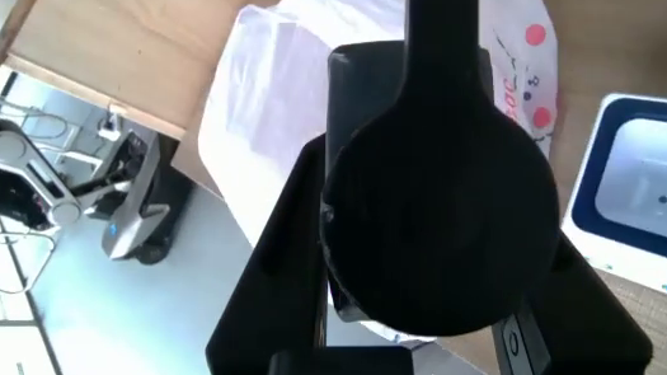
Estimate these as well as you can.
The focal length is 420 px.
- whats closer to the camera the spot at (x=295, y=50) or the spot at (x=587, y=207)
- The spot at (x=587, y=207).
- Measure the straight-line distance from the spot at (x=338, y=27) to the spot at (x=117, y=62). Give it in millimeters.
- 435 mm.
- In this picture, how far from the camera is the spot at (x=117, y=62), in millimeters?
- 624 mm.
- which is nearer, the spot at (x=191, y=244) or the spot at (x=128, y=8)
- The spot at (x=128, y=8).
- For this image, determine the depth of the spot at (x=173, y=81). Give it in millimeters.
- 682 mm.
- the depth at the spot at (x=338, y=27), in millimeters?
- 338 mm.
